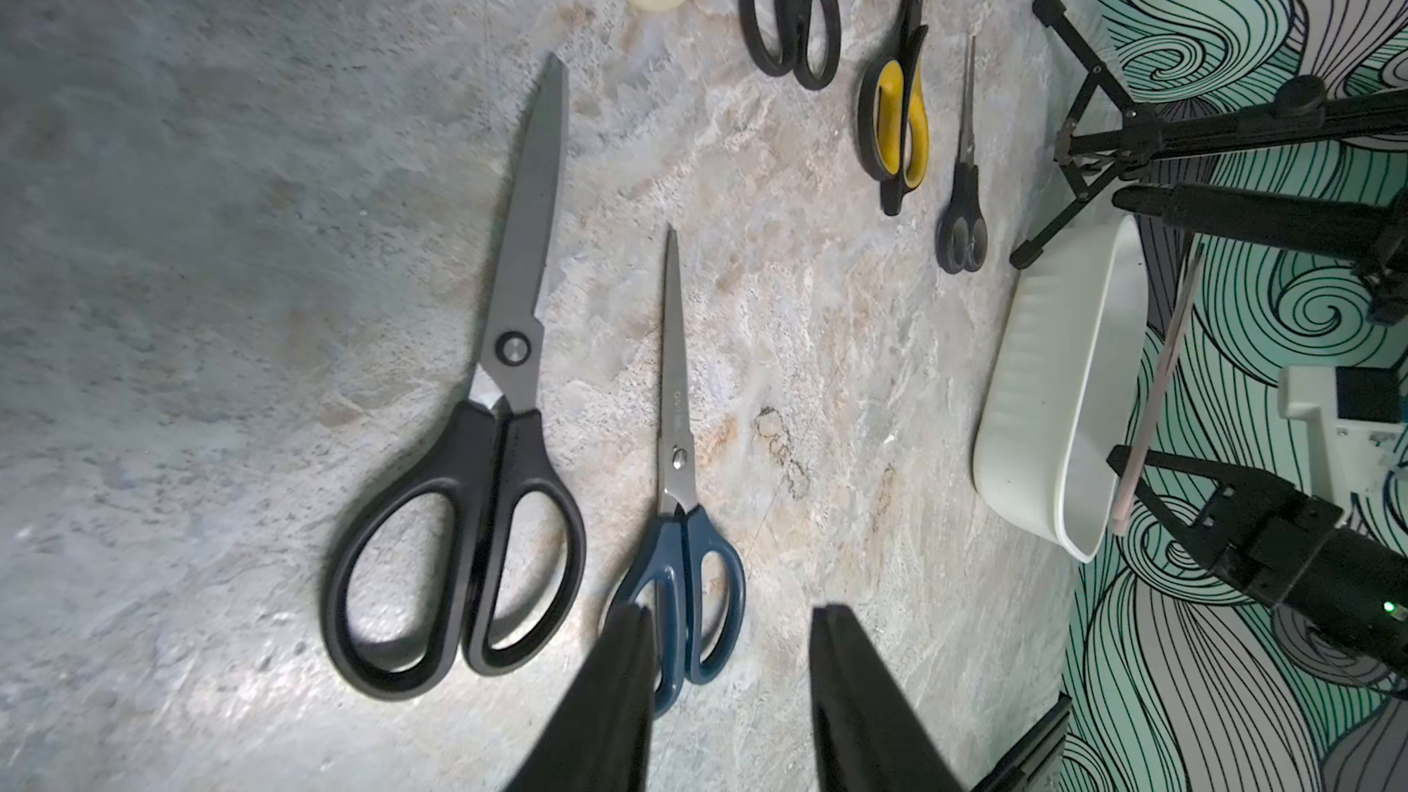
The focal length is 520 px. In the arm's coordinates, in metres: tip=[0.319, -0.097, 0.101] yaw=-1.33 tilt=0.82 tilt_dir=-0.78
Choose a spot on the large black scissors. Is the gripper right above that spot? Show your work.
Large black scissors: at (487, 465)
Going straight down, the gripper lands at: (542, 497)
Offset right in the picture ≈ -0.015 m
Offset up in the picture ≈ 0.013 m
Picture right, in the arm's axes = (cos(yaw), sin(yaw)) = (cos(-1.33), sin(-1.33)) = (0.238, -0.971)
Picture up, in the arm's axes = (-sin(yaw), cos(yaw)) = (0.971, 0.238)
Move = offset right × picture right + offset up × picture up = -0.015 × (0.238, -0.971) + 0.013 × (0.971, 0.238) = (0.009, 0.018) m
Goal = tip + move = (0.319, -0.097) + (0.009, 0.018) = (0.328, -0.079) m
Length of the move = √(0.009² + 0.018²) = 0.02012 m
Lined up (within 0.02 m)? 0.02012 ≥ 0.02, so no
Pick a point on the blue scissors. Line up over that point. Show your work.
Blue scissors: at (683, 535)
Going straight down, the gripper lands at: (542, 497)
Offset right in the picture ≈ 0.056 m
Offset up in the picture ≈ -0.029 m
Picture right, in the arm's axes = (cos(yaw), sin(yaw)) = (cos(-1.33), sin(-1.33)) = (0.238, -0.971)
Picture up, in the arm's axes = (-sin(yaw), cos(yaw)) = (0.971, 0.238)
Move = offset right × picture right + offset up × picture up = 0.056 × (0.238, -0.971) + (-0.029) × (0.971, 0.238) = (-0.015, -0.061) m
Goal = tip + move = (0.319, -0.097) + (-0.015, -0.061) = (0.304, -0.158) m
Length of the move = √((-0.015)² + (-0.061)²) = 0.063 m
Lined up to begin with (within 0.02 m)? 0.063 ≥ 0.02, so no
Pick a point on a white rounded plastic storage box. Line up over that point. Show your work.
White rounded plastic storage box: at (1059, 400)
Going straight down, the gripper lands at: (542, 497)
Offset right in the picture ≈ 0.349 m
Offset up in the picture ≈ -0.012 m (measured in the arm's xy plane; from this camera angle, the point appears above the landing spot)
Picture right, in the arm's axes = (cos(yaw), sin(yaw)) = (cos(-1.33), sin(-1.33)) = (0.238, -0.971)
Picture up, in the arm's axes = (-sin(yaw), cos(yaw)) = (0.971, 0.238)
Move = offset right × picture right + offset up × picture up = 0.349 × (0.238, -0.971) + (-0.012) × (0.971, 0.238) = (0.071, -0.342) m
Goal = tip + move = (0.319, -0.097) + (0.071, -0.342) = (0.390, -0.439) m
Length of the move = √(0.071² + (-0.342)²) = 0.349 m
Lined up to begin with (within 0.02 m)? 0.349 ≥ 0.02, so no
